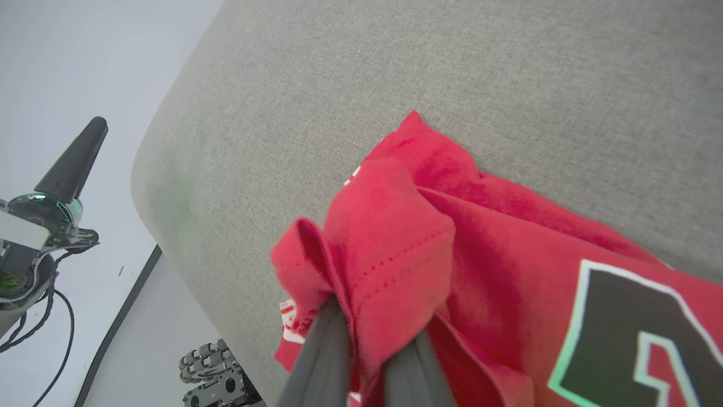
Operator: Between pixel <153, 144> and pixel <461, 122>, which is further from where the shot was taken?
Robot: pixel <153, 144>
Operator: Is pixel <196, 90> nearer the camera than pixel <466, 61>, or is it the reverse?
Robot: pixel <466, 61>
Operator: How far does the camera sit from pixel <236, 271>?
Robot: 0.249 meters
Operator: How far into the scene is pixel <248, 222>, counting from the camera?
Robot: 0.250 meters
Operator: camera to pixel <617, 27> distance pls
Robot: 0.156 meters
